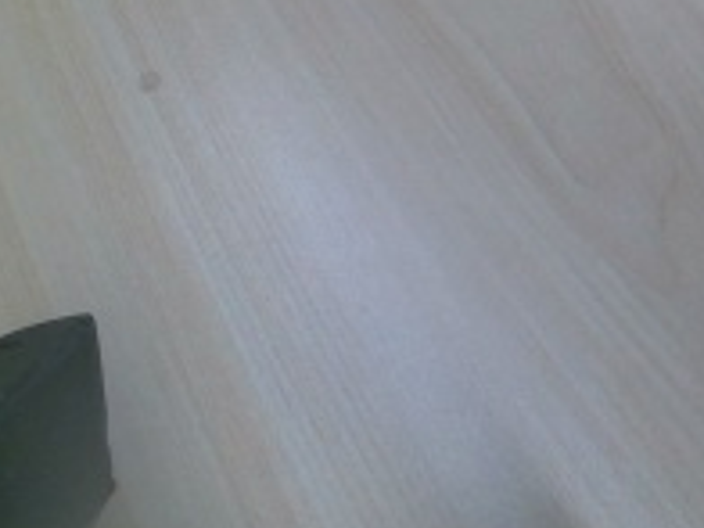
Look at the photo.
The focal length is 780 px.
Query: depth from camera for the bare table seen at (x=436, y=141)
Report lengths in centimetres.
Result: 19.0 cm
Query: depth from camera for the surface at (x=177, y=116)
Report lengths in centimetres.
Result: 19.5 cm
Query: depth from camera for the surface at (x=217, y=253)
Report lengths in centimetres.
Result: 17.8 cm
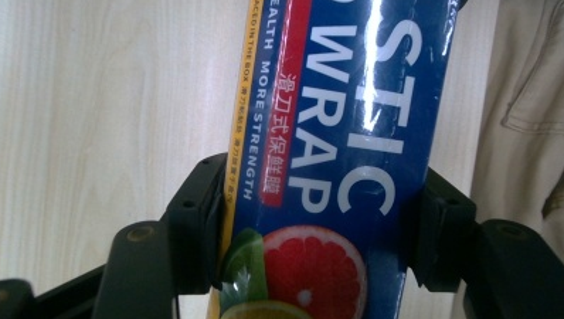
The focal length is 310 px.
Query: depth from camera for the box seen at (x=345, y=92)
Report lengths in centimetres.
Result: 6.9 cm
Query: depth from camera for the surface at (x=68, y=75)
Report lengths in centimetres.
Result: 19.6 cm
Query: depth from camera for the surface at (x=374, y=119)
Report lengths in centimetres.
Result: 7.0 cm
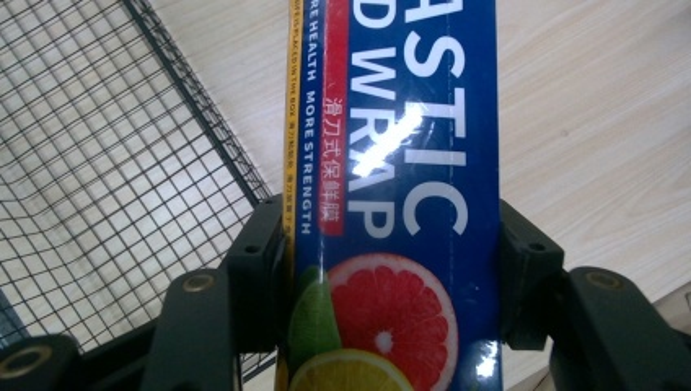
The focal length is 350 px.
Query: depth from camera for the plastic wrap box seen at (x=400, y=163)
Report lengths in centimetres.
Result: 7.9 cm
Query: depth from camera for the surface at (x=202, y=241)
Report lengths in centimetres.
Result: 24.6 cm
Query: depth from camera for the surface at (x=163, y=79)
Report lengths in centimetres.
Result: 24.0 cm
